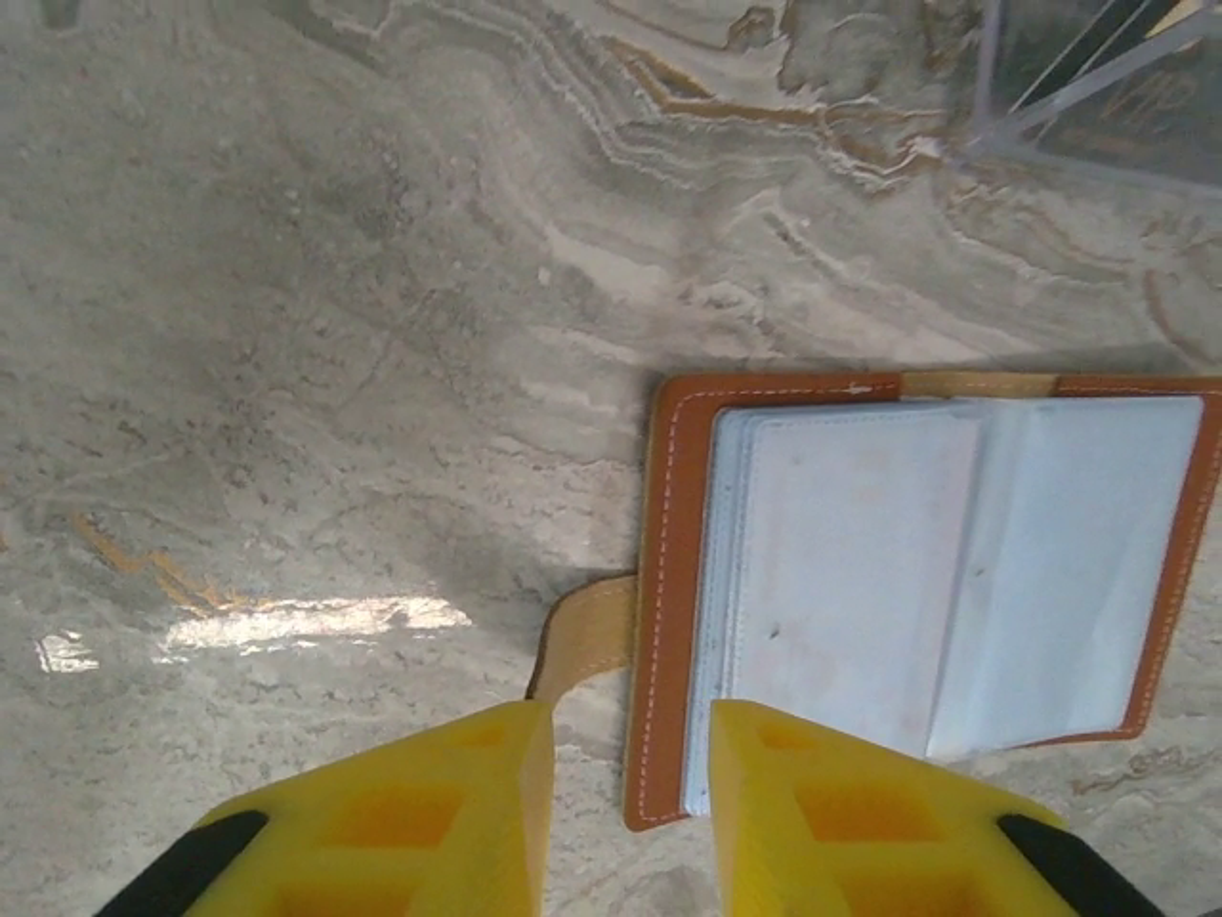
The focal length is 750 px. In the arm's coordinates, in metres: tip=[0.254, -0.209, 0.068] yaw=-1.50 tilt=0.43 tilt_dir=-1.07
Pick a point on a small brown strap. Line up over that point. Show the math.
Small brown strap: pixel (587, 631)
Going straight down, the gripper lands at: (516, 568)
Gap right in the image ≈ 0.013 m
Gap up in the image ≈ -0.014 m
Image right, in the arm's axes = (cos(yaw), sin(yaw)) = (cos(-1.50), sin(-1.50)) = (0.071, -0.997)
Image up, in the arm's axes = (-sin(yaw), cos(yaw)) = (0.997, 0.071)
Move = gap right × image right + gap up × image up = 0.013 × (0.071, -0.997) + (-0.014) × (0.997, 0.071) = (-0.013, -0.014) m
Goal = tip + move = (0.254, -0.209) + (-0.013, -0.014) = (0.241, -0.223) m
Length of the move = √((-0.013)² + (-0.014)²) = 0.019 m
Lined up to begin with (within 0.02 m)? 0.019 < 0.02, so yes
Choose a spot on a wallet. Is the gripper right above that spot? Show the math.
Wallet: pixel (936, 564)
Going straight down, the gripper lands at: (516, 568)
Gap right in the image ≈ 0.094 m
Gap up in the image ≈ -0.010 m
Image right, in the arm's axes = (cos(yaw), sin(yaw)) = (cos(-1.50), sin(-1.50)) = (0.071, -0.997)
Image up, in the arm's axes = (-sin(yaw), cos(yaw)) = (0.997, 0.071)
Move = gap right × image right + gap up × image up = 0.094 × (0.071, -0.997) + (-0.010) × (0.997, 0.071) = (-0.003, -0.094) m
Goal = tip + move = (0.254, -0.209) + (-0.003, -0.094) = (0.251, -0.303) m
Length of the move = √((-0.003)² + (-0.094)²) = 0.094 m
Lined up (within 0.02 m)? 0.094 ≥ 0.02, so no
